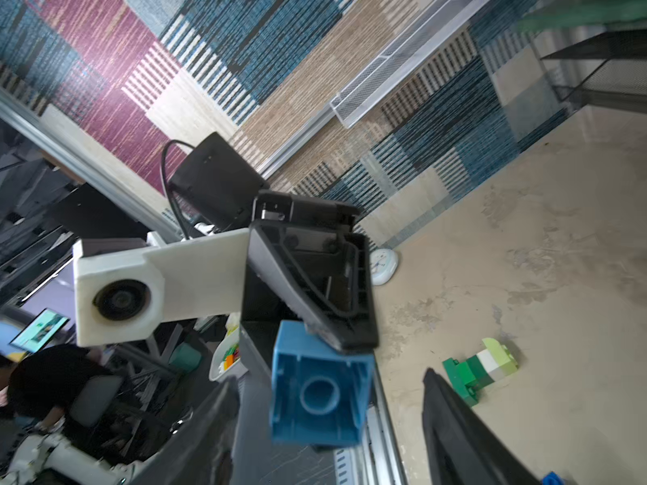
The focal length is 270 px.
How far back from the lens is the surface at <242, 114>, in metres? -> 0.649 metres
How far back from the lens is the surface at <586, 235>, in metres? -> 0.456 metres
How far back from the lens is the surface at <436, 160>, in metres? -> 0.734 metres
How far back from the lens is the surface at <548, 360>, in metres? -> 0.390 metres
